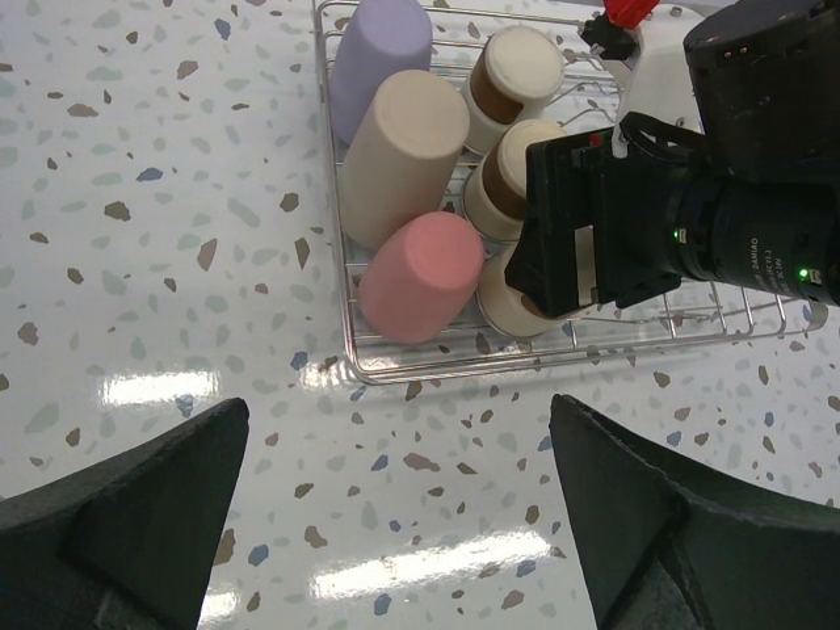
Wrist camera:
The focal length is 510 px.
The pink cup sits 6.5 inches from the gripper's fingertips.
